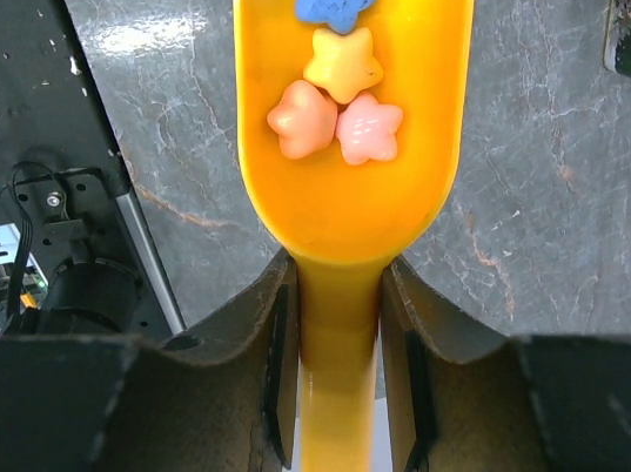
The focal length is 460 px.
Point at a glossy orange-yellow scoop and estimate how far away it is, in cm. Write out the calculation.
Pixel: (343, 218)
Opposite edges: (248, 190), (448, 190)
Size in the image = 448 - 248 = 200 px
Real size ≈ 5.3 cm
Depth = focal length · real size / size in the image = 460 · 5.3 / 200 = 12.2 cm
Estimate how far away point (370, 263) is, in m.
0.12
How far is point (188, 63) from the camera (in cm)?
31.2
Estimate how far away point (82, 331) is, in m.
0.28
